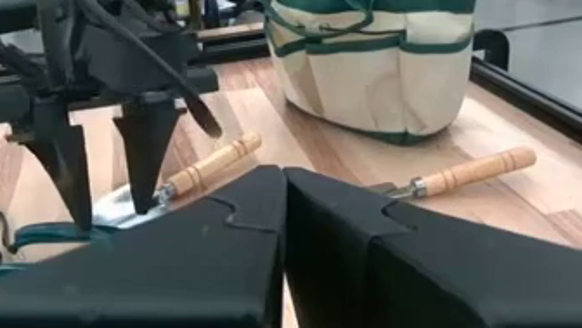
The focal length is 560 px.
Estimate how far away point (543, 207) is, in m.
0.407
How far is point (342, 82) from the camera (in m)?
0.506
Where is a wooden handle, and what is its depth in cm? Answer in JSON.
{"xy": [492, 167], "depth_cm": 43.2}
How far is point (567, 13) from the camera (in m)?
3.635
